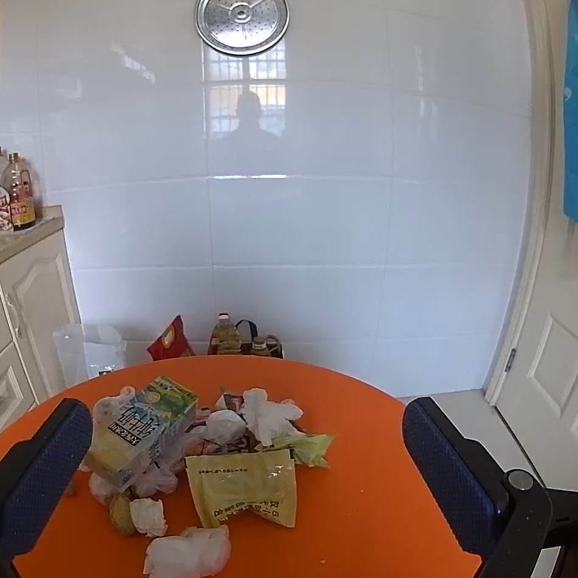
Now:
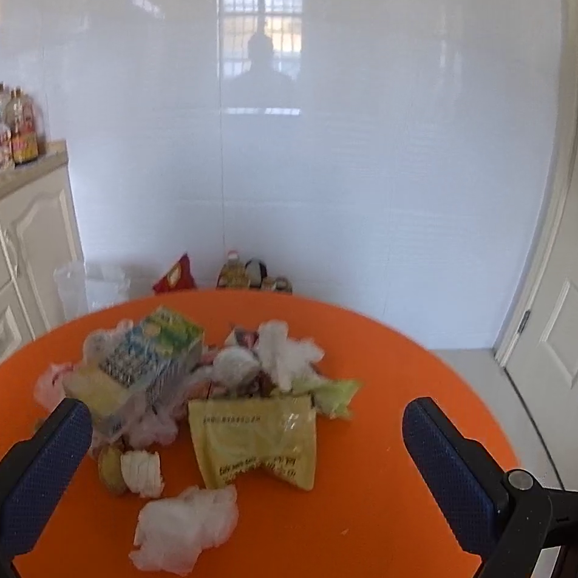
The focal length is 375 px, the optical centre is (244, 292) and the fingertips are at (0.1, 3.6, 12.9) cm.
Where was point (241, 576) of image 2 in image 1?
out of view
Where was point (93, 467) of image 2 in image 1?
[105, 511]
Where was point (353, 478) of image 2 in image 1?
[329, 516]
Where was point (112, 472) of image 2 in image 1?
[122, 516]
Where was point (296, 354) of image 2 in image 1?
[277, 415]
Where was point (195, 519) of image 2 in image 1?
[194, 552]
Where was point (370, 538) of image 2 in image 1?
[346, 565]
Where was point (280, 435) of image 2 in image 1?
[265, 483]
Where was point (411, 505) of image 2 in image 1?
[382, 536]
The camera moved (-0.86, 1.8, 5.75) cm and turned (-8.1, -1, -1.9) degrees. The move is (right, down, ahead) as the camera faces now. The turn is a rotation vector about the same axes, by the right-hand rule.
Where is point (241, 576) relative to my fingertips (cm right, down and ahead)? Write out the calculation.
Match in image 1: out of view, so can't triangulate
Depth ~ 20.3 cm
Right of the camera ~ -0.2 cm
Down from the camera ~ 19.5 cm
From the fingertips = (right, down, depth) - fingertips = (-0.2, 19.5, 20.3) - (0.1, 3.6, 12.9) = (-0.3, 15.9, 7.4) cm
Between the fingers? no
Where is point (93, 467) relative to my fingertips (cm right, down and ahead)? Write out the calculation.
Match in image 1: (105, 511)
Lens distortion: too large to triangulate
Depth ~ 27.7 cm
Right of the camera ~ -13.0 cm
Down from the camera ~ 15.0 cm
From the fingertips = (right, down, depth) - fingertips = (-13.0, 15.0, 27.7) - (0.1, 3.6, 12.9) = (-13.1, 11.4, 14.8) cm
Between the fingers? no
